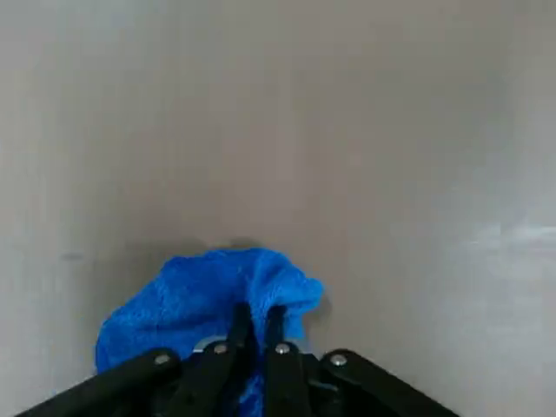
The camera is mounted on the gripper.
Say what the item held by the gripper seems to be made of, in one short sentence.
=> It seems to be made of a soft, fuzzy fabric, like terry or microfibre.
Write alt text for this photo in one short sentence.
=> A black gripper holds a crumpled blue cloth over a bare, pale surface.
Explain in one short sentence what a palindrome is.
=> A palindrome is a word or phrase that reads the same forwards and backwards, such as "level".
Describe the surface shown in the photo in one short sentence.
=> It is a plain, smooth, greyish-beige surface with a soft sheen.
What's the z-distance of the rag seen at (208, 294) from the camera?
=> Approximately 14.9 cm.
